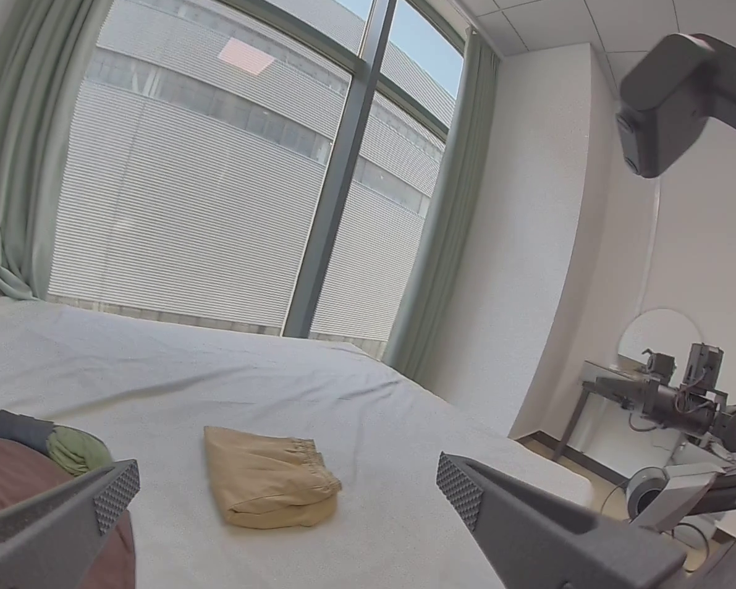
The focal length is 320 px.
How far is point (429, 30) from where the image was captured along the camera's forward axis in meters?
2.101

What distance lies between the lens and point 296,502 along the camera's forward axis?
1.576 feet

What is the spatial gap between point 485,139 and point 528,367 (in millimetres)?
1658

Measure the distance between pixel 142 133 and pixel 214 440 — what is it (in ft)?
4.223

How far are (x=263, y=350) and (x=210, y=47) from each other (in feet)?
4.762

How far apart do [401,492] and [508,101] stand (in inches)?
109.01

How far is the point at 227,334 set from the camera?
1.366 metres

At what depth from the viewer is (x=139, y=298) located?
1.187m

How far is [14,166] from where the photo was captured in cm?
60.9

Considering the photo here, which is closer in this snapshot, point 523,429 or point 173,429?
point 173,429

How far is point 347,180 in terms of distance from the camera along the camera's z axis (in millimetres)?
1717

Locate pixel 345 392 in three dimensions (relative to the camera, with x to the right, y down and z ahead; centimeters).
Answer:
(-7.6, 36.2, 115.8)

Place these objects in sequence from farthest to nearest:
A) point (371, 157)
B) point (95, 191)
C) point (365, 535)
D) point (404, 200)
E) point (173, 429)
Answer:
point (404, 200) → point (371, 157) → point (95, 191) → point (173, 429) → point (365, 535)

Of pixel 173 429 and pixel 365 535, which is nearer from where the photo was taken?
pixel 365 535

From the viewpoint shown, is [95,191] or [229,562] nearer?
[229,562]

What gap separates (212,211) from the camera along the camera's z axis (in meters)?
1.362

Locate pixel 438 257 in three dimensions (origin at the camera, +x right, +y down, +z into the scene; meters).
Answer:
(0.483, -0.250, 2.218)

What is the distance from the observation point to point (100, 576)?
0.205m

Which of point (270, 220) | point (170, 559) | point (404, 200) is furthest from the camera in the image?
point (404, 200)

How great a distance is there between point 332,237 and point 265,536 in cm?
149.1

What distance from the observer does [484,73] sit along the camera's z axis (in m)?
2.274

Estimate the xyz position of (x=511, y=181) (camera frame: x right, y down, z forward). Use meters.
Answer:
(1.065, -0.800, 2.247)

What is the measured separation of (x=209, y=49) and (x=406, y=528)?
1.897 m
